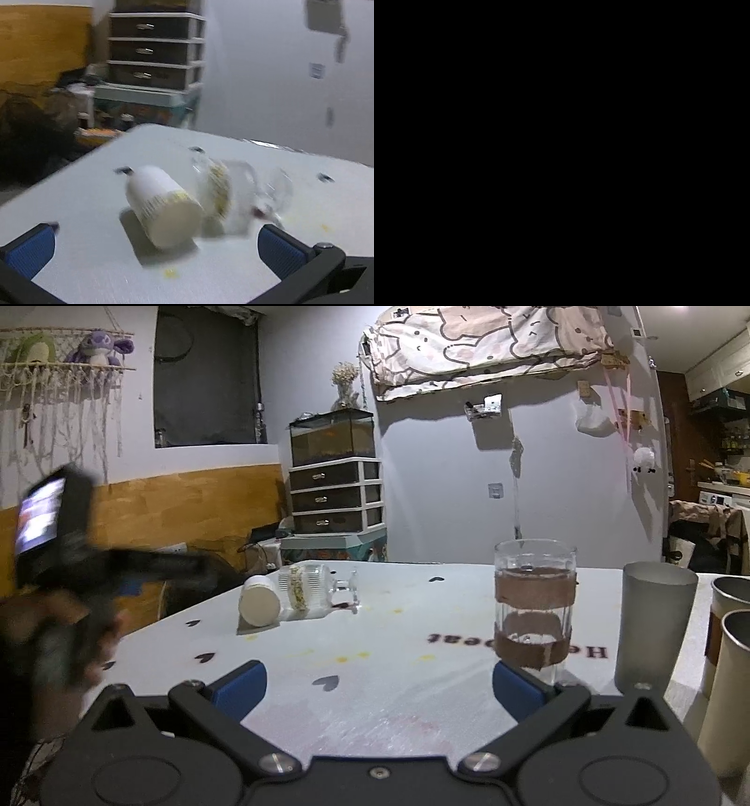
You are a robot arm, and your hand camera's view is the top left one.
Please determine how far apart the spot at (306, 206) and the white cup @ (163, 212) are. Measure in centimeters. Tell me briefly. It's about 23.1cm.
Depth of the table @ (342, 196) from the viewer (centimeters)? Tell me briefly. Depth: 44.2cm.
In this picture, how far from the camera is the spot at (175, 61) (centimeters)? Tell me briefly. About 100.4cm.
